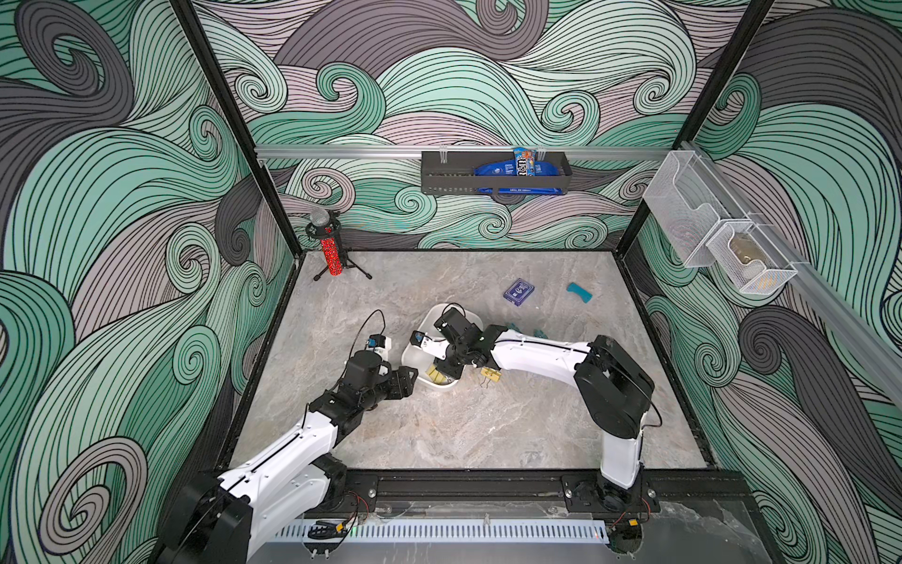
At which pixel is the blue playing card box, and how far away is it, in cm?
(517, 293), 109.0 cm
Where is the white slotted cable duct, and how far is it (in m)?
(575, 532), 0.711 m
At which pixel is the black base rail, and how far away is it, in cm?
(571, 494), 74.1 cm
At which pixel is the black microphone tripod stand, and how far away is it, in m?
(331, 231), 0.955 m
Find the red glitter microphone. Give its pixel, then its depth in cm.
(333, 261), 104.2 cm
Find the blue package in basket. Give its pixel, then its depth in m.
(525, 163), 0.918 m
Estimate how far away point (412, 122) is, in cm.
94.3
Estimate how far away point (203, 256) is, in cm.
80.4
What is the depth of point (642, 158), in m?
1.000
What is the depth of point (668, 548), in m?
0.706
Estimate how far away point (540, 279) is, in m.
1.158
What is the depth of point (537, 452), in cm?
80.8
